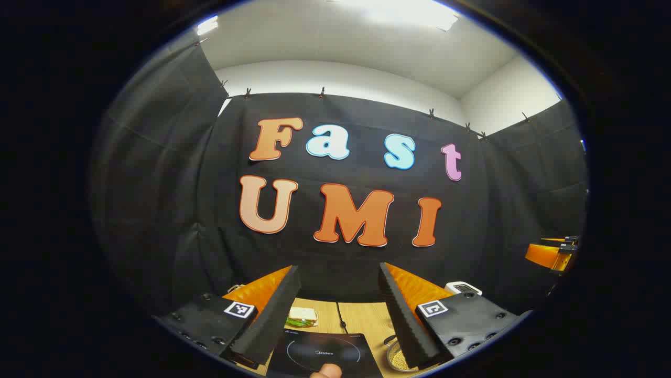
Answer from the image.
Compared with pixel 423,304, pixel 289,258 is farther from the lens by 61.3 centimeters.
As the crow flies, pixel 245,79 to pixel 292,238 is 243.4 centimeters.
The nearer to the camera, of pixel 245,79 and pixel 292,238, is pixel 292,238.
